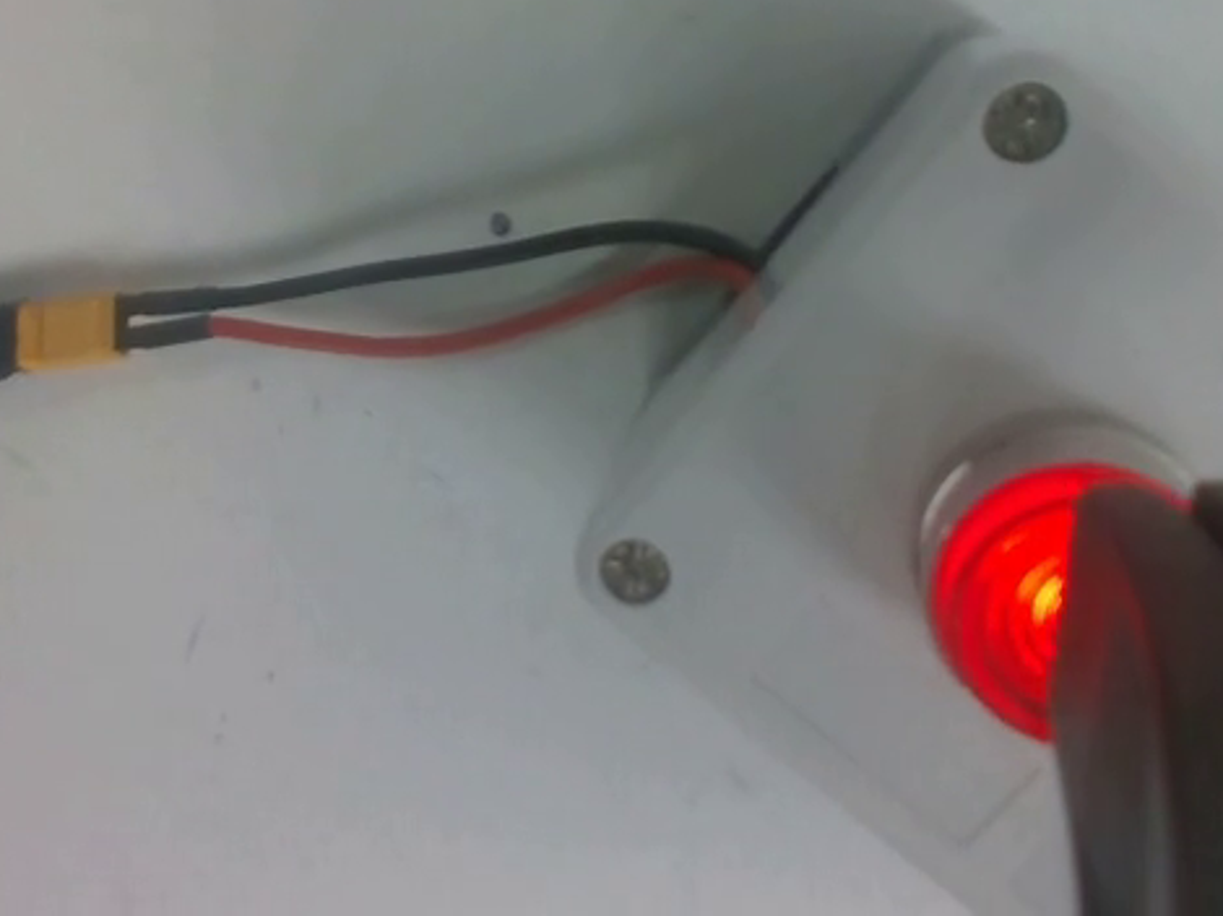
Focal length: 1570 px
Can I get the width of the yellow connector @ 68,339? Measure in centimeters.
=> around 1.5 cm
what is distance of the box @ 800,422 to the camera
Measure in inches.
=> around 6.2 in
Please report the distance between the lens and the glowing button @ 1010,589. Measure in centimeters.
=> around 14.1 cm
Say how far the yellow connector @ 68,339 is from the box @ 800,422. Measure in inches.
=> around 5.0 in
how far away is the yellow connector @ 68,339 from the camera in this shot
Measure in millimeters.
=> around 238 mm
